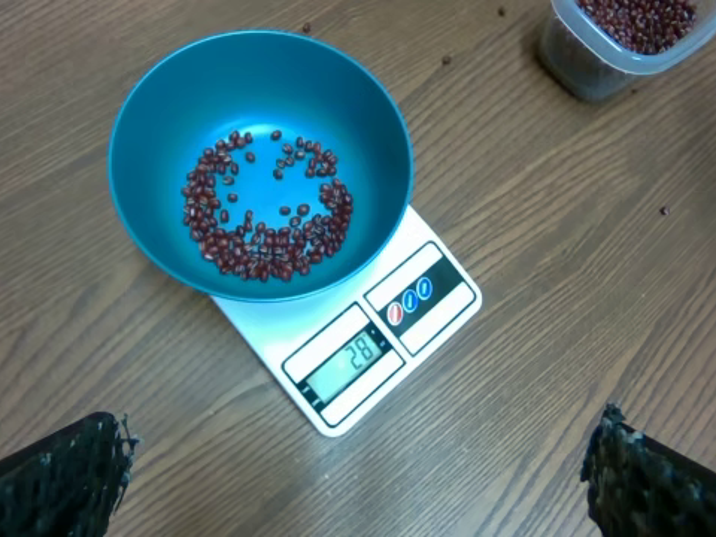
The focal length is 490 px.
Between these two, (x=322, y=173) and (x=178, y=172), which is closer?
(x=178, y=172)

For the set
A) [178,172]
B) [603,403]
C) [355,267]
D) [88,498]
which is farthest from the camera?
[603,403]

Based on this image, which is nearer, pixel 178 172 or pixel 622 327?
pixel 178 172

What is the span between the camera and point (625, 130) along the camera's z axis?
43.4cm

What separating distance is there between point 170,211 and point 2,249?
134mm

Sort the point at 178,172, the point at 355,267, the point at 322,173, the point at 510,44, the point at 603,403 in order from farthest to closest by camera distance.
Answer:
1. the point at 510,44
2. the point at 603,403
3. the point at 322,173
4. the point at 178,172
5. the point at 355,267

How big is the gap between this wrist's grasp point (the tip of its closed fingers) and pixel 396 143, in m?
0.23

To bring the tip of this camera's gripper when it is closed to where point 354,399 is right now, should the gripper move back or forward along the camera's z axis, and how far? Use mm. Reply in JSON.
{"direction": "forward", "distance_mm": 228}

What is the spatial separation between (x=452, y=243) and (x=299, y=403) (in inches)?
6.63

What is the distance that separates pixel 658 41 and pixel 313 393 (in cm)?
41.4

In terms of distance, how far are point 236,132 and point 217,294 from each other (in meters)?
0.14

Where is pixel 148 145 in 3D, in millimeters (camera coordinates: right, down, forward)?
(-125, -73, 288)

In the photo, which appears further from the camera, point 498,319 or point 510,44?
point 510,44

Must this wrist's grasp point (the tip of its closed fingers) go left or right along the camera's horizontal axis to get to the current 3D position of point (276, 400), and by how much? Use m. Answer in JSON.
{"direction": "left", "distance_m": 0.055}

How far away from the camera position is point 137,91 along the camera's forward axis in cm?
26.7

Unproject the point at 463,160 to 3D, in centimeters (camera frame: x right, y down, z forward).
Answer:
(8.8, -9.0, 40.3)

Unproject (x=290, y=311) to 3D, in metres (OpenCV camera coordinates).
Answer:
(-0.045, 0.028, 0.326)

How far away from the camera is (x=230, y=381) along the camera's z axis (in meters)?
0.33

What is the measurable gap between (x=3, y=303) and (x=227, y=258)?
0.16 metres

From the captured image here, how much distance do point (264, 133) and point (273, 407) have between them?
19.0 cm

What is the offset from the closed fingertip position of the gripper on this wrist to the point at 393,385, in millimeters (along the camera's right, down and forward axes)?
(24, 46, 235)

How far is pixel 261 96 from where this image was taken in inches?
12.84

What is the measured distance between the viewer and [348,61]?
0.961ft

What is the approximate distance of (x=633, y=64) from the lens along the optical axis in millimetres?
364

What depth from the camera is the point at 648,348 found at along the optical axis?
1.238ft

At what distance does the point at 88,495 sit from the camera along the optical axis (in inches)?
3.32

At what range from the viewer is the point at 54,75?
378 millimetres
